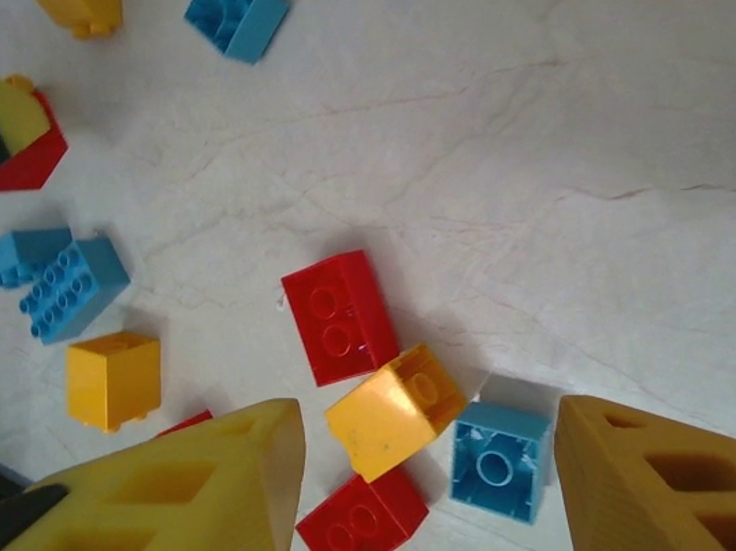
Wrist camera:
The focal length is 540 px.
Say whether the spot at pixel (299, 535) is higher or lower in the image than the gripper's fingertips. Lower
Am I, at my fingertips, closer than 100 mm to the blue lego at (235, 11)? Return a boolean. False
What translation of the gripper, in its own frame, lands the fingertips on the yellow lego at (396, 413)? 10 mm to the left, 75 mm down, 77 mm forward
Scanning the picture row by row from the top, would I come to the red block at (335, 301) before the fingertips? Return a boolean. True
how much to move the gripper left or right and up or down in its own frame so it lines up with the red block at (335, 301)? 35 mm to the left, 50 mm down
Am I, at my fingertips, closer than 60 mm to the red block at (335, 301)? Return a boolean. False
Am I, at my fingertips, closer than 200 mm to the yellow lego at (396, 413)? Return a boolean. True
